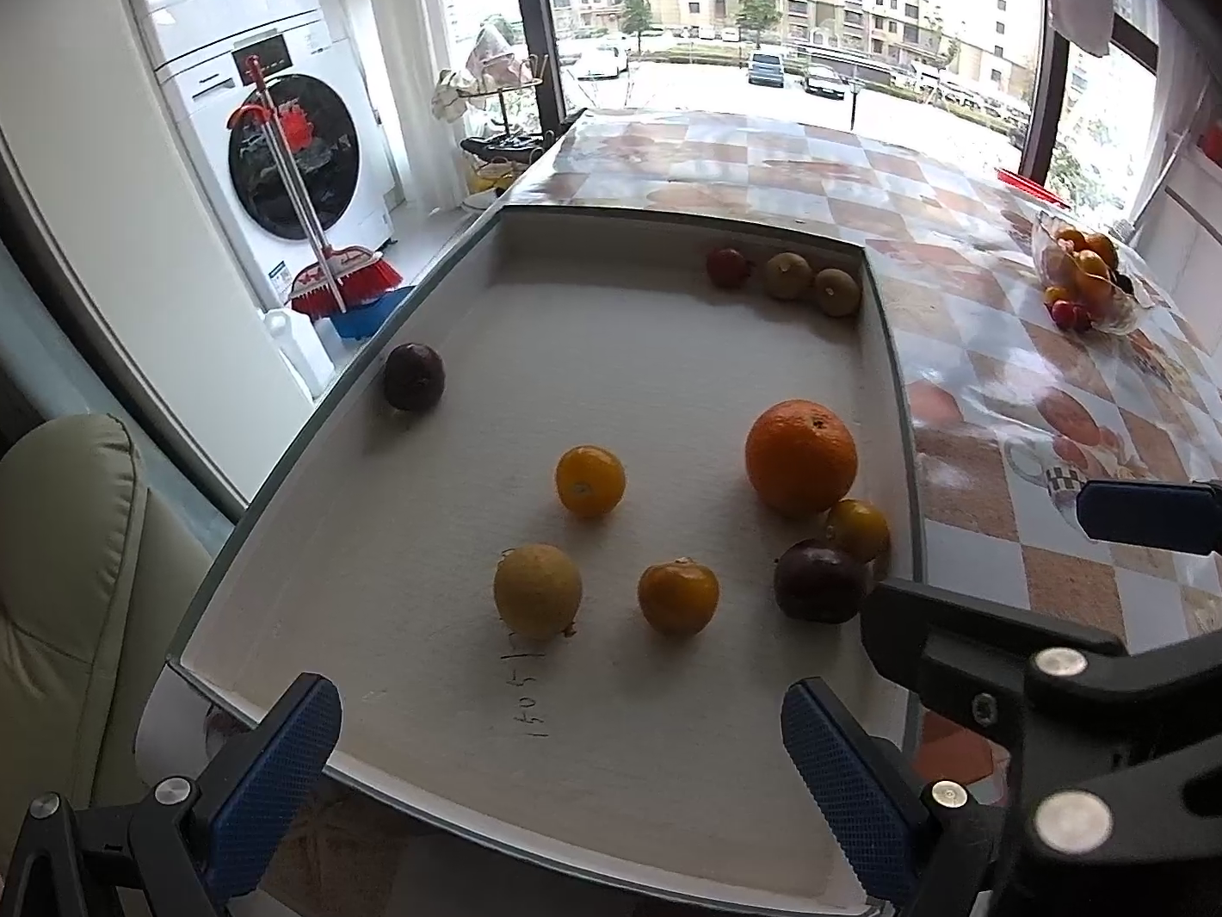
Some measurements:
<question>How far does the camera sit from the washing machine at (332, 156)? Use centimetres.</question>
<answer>About 113.7 cm.</answer>
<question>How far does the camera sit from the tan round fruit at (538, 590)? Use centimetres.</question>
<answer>About 14.3 cm.</answer>
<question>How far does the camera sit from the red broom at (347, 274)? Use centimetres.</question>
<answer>About 109.3 cm.</answer>
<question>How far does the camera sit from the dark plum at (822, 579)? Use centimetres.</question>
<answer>About 13.7 cm.</answer>
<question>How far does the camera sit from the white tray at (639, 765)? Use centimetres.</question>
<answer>About 13.5 cm.</answer>
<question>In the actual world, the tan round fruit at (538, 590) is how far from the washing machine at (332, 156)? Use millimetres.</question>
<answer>Roughly 1586 mm in a straight line.</answer>
